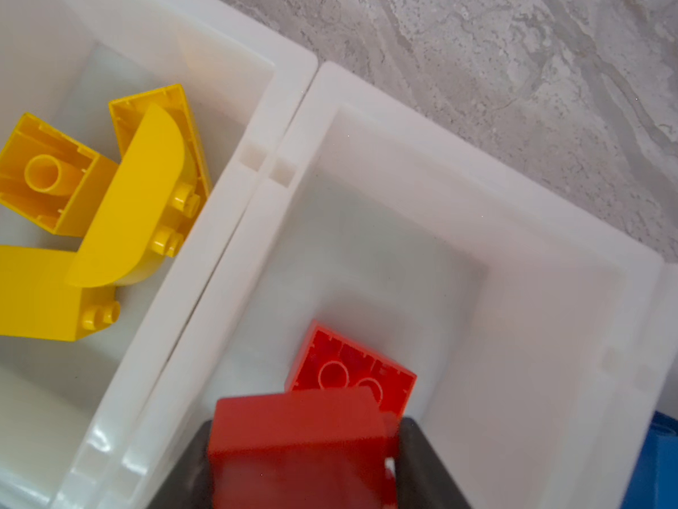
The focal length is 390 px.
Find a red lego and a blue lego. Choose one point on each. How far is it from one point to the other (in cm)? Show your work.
Red lego: at (333, 362), depth ≈ 16.1 cm
Blue lego: at (675, 497), depth ≈ 15.6 cm
Offset across the image ≈ 14.7 cm
Depth offset = 16.1 - 15.6 = 0.5 cm
Distance = sqrt(offset across the image^2 + depth offset^2) = sqrt(14.7^2 + 0.5^2) = 14.7 cm
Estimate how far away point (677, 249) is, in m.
0.203
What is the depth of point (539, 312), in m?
0.139
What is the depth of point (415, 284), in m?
0.189
